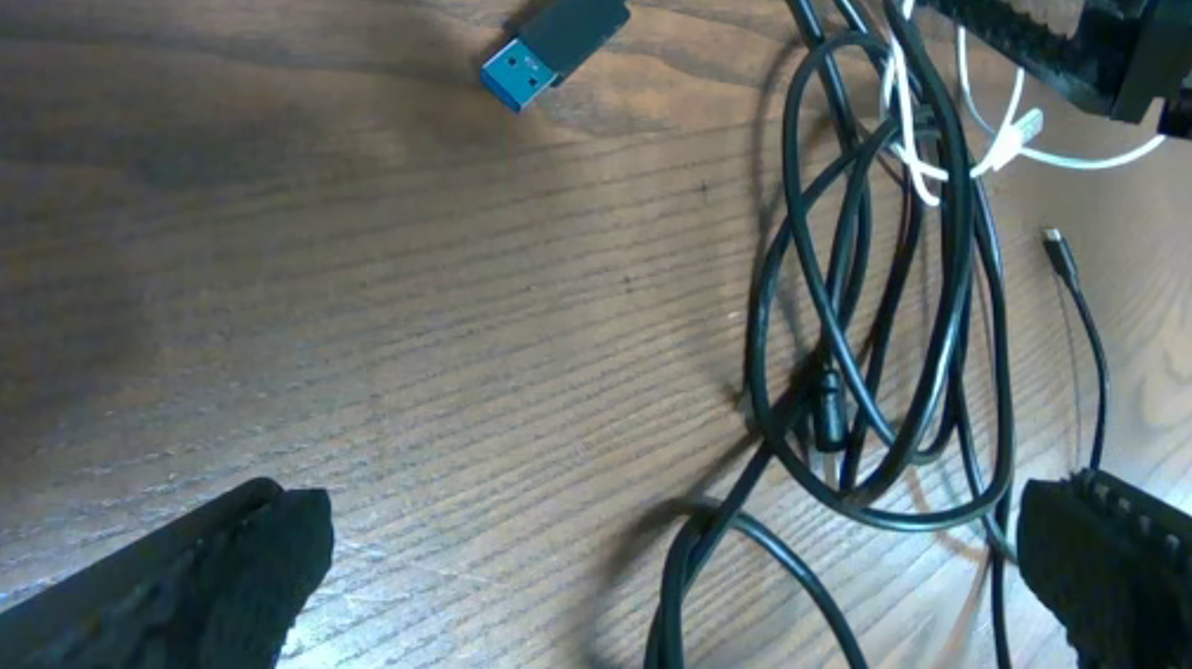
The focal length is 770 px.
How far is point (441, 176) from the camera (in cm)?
15.8
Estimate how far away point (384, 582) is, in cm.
14.0
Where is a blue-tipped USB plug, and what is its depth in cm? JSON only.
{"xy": [556, 41], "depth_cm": 17.5}
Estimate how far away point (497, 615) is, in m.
0.15
